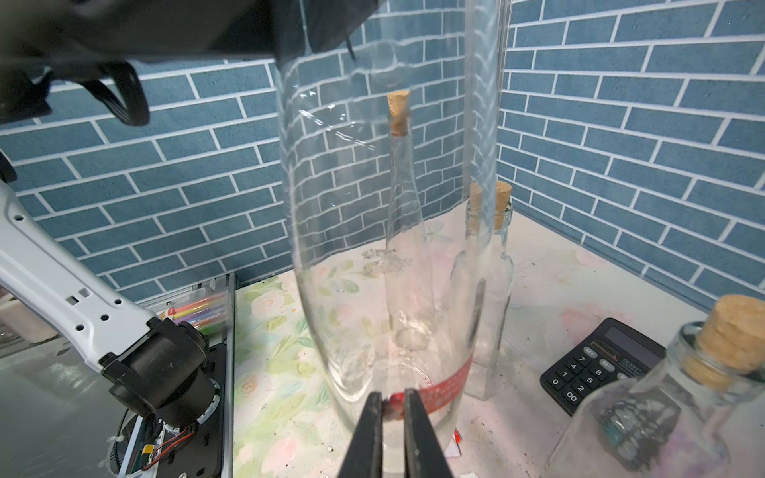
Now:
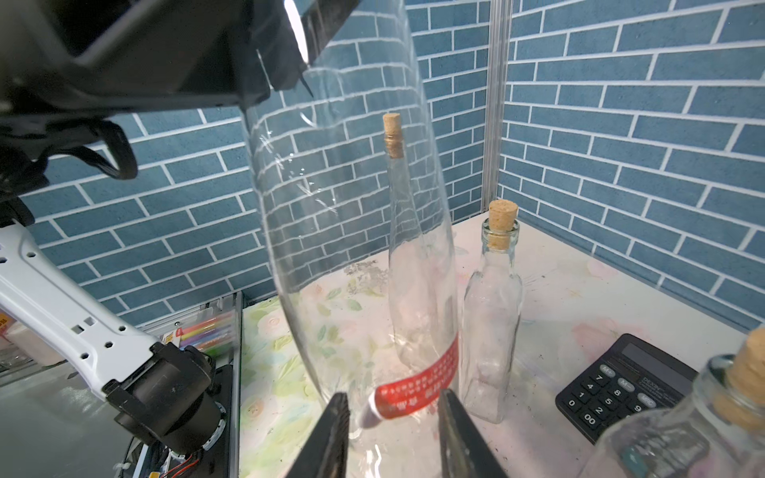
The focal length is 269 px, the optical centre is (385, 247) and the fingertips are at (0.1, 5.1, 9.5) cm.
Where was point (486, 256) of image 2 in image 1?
[476, 237]
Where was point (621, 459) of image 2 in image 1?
[599, 424]
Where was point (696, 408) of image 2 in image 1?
[668, 372]
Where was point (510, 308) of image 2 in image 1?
[501, 289]
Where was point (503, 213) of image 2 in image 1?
[497, 193]
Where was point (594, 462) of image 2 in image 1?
[573, 430]
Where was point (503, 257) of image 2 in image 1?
[496, 237]
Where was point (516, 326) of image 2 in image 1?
[505, 307]
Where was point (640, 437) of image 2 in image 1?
[616, 403]
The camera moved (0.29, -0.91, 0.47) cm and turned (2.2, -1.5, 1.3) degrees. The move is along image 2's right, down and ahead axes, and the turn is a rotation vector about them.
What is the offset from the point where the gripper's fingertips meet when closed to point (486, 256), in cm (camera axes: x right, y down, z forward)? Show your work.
In image 1: (476, 237)
Lens distortion: small, but non-square pixels can throw off triangulation
Estimated depth ≈ 24.8 cm
Right of the camera ≈ 9.2 cm
Down from the camera ≈ 0.7 cm
From the fingertips = (right, down, depth) − fingertips = (9.2, 0.7, 24.8) − (0.1, 5.1, 9.5) = (9.1, -4.4, 15.3) cm
Is that point where the fingertips would close? no
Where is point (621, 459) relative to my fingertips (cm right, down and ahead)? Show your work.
In image 1: (599, 424)
Lens distortion: small
Without the rotation = (599, 424) rotated by (-2.2, 1.5, -1.3) degrees = (621, 438)
Parallax in y = 438 − 459 = -21 px
Pixels from centre = 438 − 247 = 191 px
Depth = (focal length × move down − pixels from centre × move ahead) / parallax = (269 × (-0.91) − 191 × 0.47) / (-21) = (-244.79 − 89.77) / (-21) = -334.56 / (-21) = 15.9 cm
Right of the camera ≈ 14.0 cm
Down from the camera ≈ 11.7 cm
From the fingertips = (right, down, depth) − fingertips = (14.0, 11.7, 15.9) − (0.1, 5.1, 9.5) = (13.9, 6.6, 6.4) cm
Is that point where the fingertips would close? no
